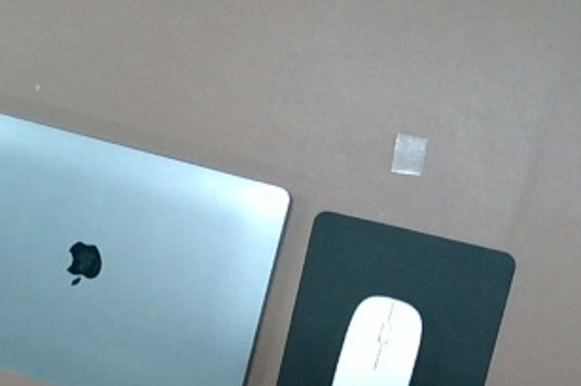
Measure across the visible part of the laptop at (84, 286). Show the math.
True span ≈ 20.8 cm
Edge pixels: (59, 385), (121, 147)
Span in pixels = √((121 - 59)² + (385 - 147)²) = 246 px
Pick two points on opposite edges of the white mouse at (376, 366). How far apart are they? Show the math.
True span ≈ 5.9 cm
Edge pixels: (339, 356), (410, 376)
Span in pixels = √((410 - 339)² + (376 - 356)²) = 74 px
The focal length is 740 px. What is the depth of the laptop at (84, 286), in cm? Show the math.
Depth = focal length · true span / span in pixels = 740 · 20.8 / 246 = 62.6 cm
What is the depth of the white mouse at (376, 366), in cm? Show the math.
Depth = focal length · true span / span in pixels = 740 · 5.9 / 74 = 59.0 cm
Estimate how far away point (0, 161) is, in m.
0.613
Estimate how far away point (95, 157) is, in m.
0.602
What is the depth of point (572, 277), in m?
0.567
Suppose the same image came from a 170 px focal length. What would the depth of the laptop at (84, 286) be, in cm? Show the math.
Depth = focal length · true span / span in pixels = 170 · 20.8 / 246 = 14.4 cm
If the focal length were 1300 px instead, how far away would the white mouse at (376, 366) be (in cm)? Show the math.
Depth = focal length · true span / span in pixels = 1300 · 5.9 / 74 = 103.6 cm
